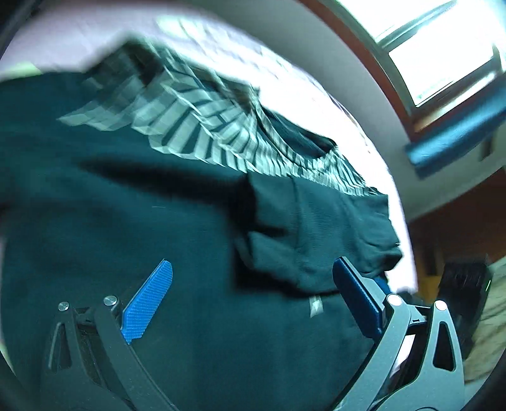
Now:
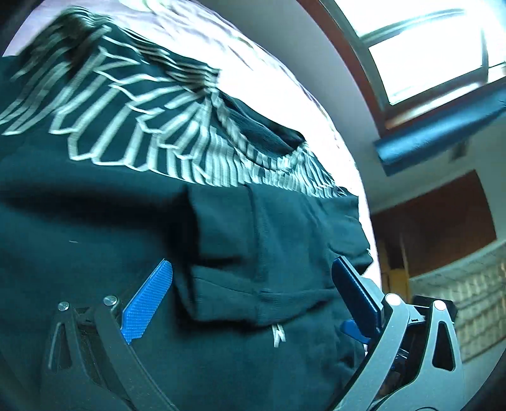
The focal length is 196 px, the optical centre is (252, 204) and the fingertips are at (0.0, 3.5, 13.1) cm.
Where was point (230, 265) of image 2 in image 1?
[277, 236]
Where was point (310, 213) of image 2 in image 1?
[343, 206]
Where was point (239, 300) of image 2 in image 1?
[286, 264]
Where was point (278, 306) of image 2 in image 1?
[316, 278]
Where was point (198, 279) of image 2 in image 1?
[254, 241]
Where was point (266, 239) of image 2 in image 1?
[306, 220]
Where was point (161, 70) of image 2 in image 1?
[214, 88]
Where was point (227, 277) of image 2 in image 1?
[276, 244]
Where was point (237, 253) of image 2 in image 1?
[284, 226]
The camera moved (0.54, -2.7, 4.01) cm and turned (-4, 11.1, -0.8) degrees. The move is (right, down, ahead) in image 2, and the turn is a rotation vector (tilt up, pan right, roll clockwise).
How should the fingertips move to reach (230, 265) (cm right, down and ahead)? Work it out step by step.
In image 1: (277, 236)
Lens distortion: small
With the camera's turn undone = (277, 236) rotated by (4, -11.1, 0.8) degrees = (238, 222)
Shift in y = 222 - 265 = -43 px
Pixels from centre = 222 - 204 = 18 px
Depth = (focal length · move down - pixels from centre · move ahead) / shift = (196 · (-2.7) - 18 · 4.01) / (-43) = (-529.2 - 72.18) / (-43) = -601.38 / (-43) = 14.0 cm
Right of the camera ≈ -1.7 cm
Down from the camera ≈ 4.5 cm
Offset = (right, down, depth) - fingertips = (-1.7, 4.5, 14.0) - (0.0, 3.5, 13.1) = (-1.7, 1.0, 0.9) cm
Is that point where the fingertips would close? maybe
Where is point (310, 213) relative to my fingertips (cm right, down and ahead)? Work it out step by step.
In image 1: (343, 206)
Lens distortion: small
With the camera's turn undone = (343, 206) rotated by (4, -11.1, 0.8) degrees = (300, 194)
Shift in y = 194 - 213 = -19 px
Pixels from centre = 194 - 204 = -10 px
Depth = (focal length · move down - pixels from centre · move ahead) / shift = (196 · (-2.7) - (-10) · 4.01) / (-19) = (-529.2 - (-40.1)) / (-19) = -489.1 / (-19) = 25.7 cm
Right of the camera ≈ 7.8 cm
Down from the camera ≈ 1.2 cm
Offset = (right, down, depth) - fingertips = (7.8, 1.2, 25.7) - (0.0, 3.5, 13.1) = (7.8, -2.3, 12.6) cm
Is that point where the fingertips would close? no
